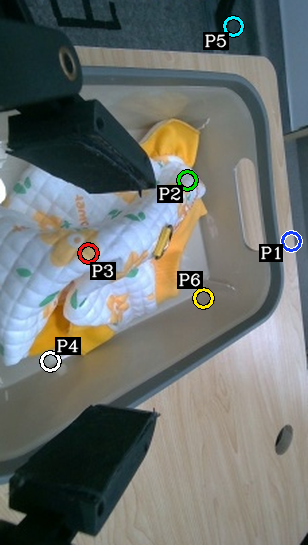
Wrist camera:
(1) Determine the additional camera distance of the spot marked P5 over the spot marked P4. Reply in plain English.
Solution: The gap is 86.6 centimetres.
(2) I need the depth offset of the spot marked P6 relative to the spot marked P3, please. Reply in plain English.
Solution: Depth difference is 15.9 centimetres.
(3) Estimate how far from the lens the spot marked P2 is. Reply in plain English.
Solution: I'd estimate 23.4 centimetres.
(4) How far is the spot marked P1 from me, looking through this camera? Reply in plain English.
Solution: Maybe 42.7 centimetres.
